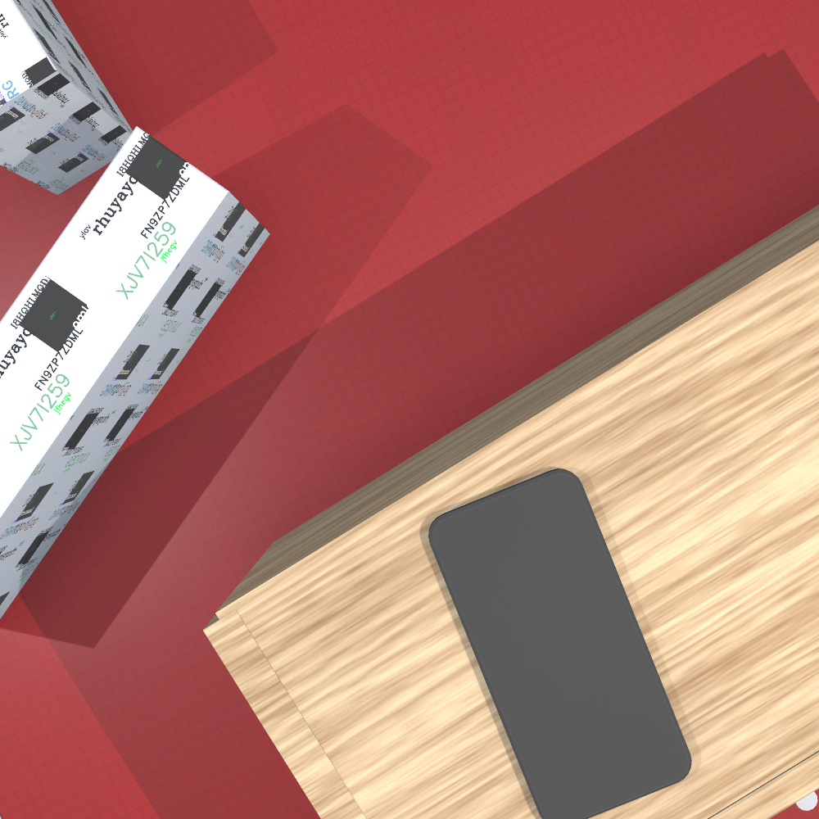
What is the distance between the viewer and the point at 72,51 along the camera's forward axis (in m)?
0.742

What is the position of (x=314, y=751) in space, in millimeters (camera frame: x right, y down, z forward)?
(-42, 151, 570)

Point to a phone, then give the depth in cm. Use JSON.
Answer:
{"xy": [559, 647], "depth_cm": 56.1}

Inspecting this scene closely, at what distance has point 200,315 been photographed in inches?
30.27

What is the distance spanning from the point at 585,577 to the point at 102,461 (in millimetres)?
349

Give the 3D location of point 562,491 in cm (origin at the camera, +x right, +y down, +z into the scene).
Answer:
(6.6, 3.6, 56.0)

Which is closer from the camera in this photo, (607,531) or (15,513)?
(607,531)

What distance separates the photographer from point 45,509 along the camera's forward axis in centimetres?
71.8

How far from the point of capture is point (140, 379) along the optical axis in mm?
726

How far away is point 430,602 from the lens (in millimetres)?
569

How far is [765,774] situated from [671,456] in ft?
0.482

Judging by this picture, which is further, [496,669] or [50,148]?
[50,148]

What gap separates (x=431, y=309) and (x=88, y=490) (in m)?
0.242

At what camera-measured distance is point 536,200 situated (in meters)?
0.808

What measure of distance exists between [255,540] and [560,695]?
303 millimetres

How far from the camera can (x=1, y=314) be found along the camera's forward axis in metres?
0.810

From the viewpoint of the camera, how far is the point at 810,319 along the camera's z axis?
1.857 feet

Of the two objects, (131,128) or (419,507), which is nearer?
(419,507)
